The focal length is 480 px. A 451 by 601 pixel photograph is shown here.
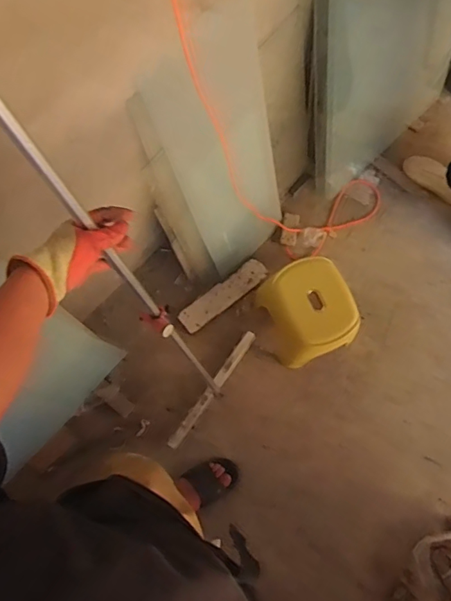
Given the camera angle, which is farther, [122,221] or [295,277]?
[295,277]

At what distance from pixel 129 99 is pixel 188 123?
167mm

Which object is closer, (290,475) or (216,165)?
(216,165)

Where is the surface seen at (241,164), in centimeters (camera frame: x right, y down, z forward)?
(4.3, -37.7, 133.1)

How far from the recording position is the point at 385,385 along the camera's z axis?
61.67 inches

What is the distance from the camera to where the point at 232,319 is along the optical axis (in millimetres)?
1629

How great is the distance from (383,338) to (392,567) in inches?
27.51

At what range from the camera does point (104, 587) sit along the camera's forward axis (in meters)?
0.300

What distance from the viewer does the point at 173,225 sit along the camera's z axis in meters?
1.335

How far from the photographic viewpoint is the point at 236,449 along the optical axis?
5.177 ft

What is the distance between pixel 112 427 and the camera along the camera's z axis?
1548 millimetres

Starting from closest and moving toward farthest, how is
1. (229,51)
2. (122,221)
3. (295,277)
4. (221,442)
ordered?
(122,221), (229,51), (295,277), (221,442)

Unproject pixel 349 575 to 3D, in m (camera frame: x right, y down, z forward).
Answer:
(0.371, 0.825, 1.445)

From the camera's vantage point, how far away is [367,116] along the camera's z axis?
1859mm

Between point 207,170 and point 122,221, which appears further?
point 207,170

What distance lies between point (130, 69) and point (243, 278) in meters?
0.872

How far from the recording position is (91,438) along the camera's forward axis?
5.070 feet

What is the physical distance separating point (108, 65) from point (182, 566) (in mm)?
776

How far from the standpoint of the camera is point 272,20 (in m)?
1.072

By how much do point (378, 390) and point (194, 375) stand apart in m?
0.597

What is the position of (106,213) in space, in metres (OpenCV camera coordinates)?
(-0.182, -0.134, 0.740)

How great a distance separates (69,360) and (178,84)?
75.0cm

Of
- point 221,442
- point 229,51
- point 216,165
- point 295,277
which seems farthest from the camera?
point 221,442
